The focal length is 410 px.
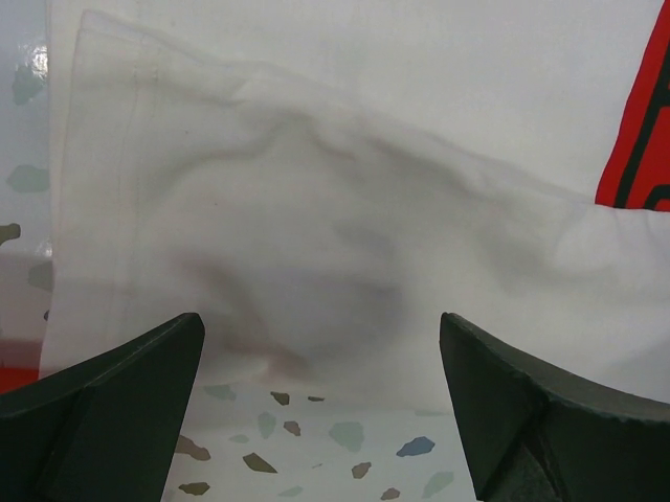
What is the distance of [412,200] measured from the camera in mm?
169

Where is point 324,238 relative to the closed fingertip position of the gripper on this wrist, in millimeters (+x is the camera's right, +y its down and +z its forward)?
(1, -31, 19)

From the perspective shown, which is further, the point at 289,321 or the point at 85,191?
the point at 289,321

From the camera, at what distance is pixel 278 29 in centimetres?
14.4

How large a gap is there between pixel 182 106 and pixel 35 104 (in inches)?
1.88

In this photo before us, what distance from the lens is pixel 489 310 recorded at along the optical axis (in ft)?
0.623

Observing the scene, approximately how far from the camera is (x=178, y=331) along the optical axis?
12.5 centimetres

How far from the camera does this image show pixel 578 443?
0.064 meters

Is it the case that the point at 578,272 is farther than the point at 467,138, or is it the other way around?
the point at 578,272

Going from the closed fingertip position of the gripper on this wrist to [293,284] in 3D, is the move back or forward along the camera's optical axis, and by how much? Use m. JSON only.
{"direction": "forward", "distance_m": 0.022}

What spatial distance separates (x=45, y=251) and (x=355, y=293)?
12.0 centimetres

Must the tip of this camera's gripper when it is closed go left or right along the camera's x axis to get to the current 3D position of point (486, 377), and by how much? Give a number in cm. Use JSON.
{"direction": "right", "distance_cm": 4.4}

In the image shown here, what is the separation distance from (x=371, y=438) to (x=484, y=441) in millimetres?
105

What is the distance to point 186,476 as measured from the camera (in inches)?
7.30

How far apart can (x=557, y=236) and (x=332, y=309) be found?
0.355ft

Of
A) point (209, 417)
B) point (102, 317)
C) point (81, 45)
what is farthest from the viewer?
point (209, 417)

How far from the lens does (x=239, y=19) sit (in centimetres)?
14.1

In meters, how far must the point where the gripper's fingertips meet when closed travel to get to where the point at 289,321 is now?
0.030

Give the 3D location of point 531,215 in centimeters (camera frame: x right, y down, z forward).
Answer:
(8.4, -1.7, 18.1)

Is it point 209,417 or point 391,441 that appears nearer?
point 209,417

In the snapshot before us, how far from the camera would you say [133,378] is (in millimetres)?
97

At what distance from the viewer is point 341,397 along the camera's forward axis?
0.619 feet

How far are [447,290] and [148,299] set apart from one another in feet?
0.414

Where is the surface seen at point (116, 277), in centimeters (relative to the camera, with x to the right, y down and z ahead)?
(-8.7, 0.9, 15.7)

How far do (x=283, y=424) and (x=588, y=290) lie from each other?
16.0 cm

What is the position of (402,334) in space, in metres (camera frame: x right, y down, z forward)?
(0.028, 0.036, 0.185)

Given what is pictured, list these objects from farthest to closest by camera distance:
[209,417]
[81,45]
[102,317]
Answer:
[209,417] → [102,317] → [81,45]
